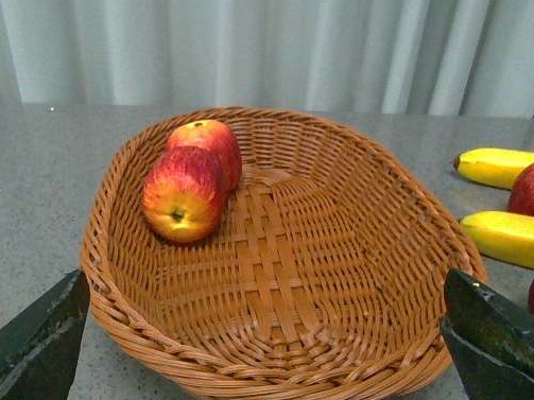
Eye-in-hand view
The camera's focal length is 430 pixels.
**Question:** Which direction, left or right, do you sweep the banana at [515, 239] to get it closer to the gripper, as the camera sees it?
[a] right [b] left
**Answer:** [b] left

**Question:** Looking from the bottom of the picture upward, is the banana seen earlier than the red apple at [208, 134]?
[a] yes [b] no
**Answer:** [a] yes

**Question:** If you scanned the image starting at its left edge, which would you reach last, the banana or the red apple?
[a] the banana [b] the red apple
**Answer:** [a] the banana

